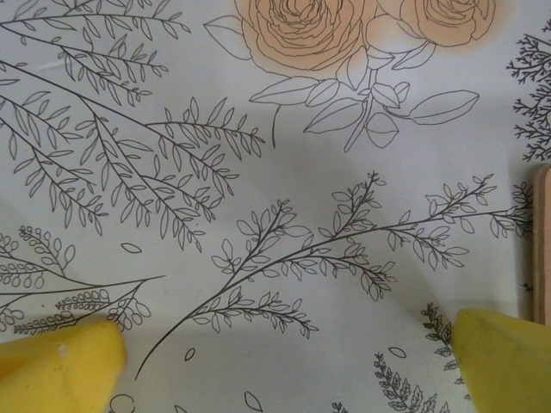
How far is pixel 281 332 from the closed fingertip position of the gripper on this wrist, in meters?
0.001

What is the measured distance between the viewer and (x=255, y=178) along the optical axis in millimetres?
94

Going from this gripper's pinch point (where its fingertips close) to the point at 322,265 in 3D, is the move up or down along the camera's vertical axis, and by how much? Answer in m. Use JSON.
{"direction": "up", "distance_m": 0.018}

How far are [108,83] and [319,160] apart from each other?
63 millimetres

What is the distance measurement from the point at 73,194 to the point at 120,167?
0.015 metres

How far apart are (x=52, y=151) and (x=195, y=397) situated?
80 millimetres

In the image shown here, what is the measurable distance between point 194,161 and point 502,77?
0.297 feet

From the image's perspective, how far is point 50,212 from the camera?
0.093 meters

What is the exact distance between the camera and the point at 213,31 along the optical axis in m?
0.094

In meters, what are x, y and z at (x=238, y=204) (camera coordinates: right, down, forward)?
(-0.011, -0.001, 0.094)

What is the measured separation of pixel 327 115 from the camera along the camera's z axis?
9.4cm

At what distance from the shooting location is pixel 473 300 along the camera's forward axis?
0.309ft

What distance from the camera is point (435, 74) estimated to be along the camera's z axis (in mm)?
94

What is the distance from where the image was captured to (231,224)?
94 mm

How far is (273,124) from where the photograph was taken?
0.094 m

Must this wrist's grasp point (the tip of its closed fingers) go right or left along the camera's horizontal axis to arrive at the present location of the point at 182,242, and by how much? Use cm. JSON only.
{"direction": "left", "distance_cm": 2.8}

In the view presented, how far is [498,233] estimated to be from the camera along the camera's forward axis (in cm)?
9.4

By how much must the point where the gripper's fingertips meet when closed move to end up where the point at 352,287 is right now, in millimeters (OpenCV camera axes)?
(19, -12, 0)

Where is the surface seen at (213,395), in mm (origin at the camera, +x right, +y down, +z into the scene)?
(-18, 53, 93)

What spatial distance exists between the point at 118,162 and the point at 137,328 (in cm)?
4.7

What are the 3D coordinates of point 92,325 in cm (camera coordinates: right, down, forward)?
(-4.7, 3.0, 8.4)

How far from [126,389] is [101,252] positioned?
39mm
